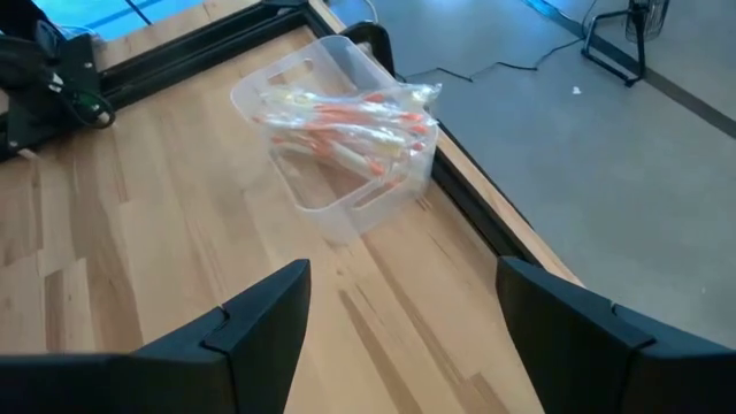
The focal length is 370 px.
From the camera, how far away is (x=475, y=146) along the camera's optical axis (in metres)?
1.47

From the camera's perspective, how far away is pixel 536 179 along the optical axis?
4.453 feet

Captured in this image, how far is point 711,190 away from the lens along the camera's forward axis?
1242mm

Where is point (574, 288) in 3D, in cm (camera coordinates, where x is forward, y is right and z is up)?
(8.3, 4.4, -1.8)

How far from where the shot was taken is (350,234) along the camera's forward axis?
0.35 metres

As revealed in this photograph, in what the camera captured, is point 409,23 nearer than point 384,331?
No

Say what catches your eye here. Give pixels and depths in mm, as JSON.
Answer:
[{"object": "black frame rail", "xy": [483, 224], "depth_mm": 341}]

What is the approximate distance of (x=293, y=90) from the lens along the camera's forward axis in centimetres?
38.6

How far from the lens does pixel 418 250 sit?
35.1 centimetres

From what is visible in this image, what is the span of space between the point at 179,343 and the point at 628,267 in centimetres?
138.3

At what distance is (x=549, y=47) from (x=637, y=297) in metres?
1.15

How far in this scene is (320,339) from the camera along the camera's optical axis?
321 millimetres

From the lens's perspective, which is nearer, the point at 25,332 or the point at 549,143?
the point at 25,332

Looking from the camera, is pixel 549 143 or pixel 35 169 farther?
pixel 549 143

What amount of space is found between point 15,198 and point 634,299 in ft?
4.66

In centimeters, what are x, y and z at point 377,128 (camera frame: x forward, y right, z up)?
(30.4, 0.2, 6.4)

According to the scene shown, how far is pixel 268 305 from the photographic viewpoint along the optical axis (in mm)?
74
